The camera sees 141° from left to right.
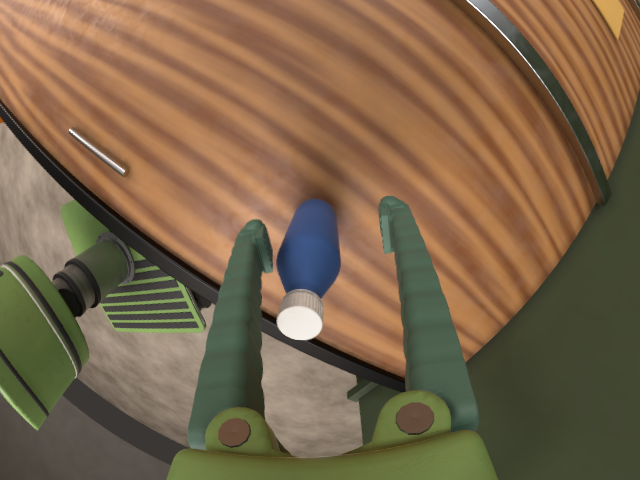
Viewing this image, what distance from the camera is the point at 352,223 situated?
0.365m

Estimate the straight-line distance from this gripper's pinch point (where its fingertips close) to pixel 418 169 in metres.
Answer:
0.188

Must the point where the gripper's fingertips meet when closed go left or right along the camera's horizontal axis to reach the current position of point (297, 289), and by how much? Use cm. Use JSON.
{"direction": "left", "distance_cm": 1.9}

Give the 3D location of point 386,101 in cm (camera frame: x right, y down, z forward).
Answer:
(8.7, -18.2, 30.0)

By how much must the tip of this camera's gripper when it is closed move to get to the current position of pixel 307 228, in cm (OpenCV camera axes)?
(-1.5, -0.1, 0.5)

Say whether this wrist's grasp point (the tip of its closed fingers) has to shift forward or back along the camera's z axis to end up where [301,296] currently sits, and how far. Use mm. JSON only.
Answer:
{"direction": "back", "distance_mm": 69}

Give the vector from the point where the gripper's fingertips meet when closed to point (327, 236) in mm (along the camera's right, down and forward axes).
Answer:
(3, 6, 2)

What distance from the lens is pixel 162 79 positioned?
11.13 inches

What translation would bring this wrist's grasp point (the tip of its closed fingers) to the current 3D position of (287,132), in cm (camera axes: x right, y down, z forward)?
(-4.6, -13.1, 8.5)

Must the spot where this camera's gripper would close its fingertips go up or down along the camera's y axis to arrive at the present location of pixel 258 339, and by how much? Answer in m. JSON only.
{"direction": "down", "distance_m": 0.058}

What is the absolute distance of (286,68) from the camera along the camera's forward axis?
0.935ft

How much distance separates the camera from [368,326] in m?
0.437

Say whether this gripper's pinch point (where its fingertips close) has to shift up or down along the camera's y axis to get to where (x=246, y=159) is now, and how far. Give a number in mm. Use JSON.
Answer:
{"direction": "up", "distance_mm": 100}

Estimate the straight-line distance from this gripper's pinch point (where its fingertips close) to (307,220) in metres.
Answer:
0.034

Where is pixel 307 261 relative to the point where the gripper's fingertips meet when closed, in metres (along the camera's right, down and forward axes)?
(-0.013, 0.026, -0.033)

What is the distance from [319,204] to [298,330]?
19.2 cm

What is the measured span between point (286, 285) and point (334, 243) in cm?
6.5

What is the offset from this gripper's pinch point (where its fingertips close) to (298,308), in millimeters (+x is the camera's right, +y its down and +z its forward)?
(-17, 51, -78)

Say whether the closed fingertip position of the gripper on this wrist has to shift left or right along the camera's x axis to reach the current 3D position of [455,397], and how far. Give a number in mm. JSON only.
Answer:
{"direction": "right", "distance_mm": 32}

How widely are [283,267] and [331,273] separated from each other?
4.0 cm
